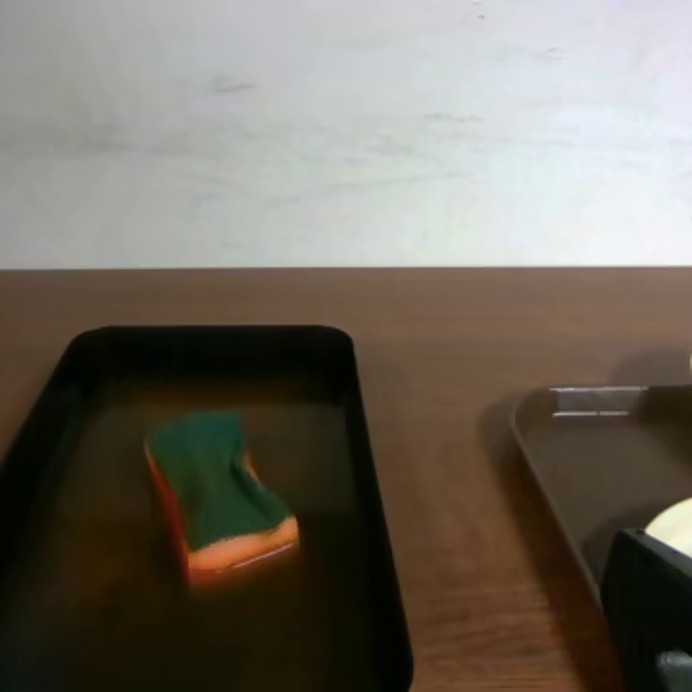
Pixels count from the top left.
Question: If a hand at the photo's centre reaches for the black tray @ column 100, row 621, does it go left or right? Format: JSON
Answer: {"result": "left"}

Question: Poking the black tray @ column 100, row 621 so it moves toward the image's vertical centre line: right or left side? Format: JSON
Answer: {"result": "left"}

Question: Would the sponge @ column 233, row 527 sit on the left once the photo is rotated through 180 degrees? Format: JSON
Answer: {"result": "no"}

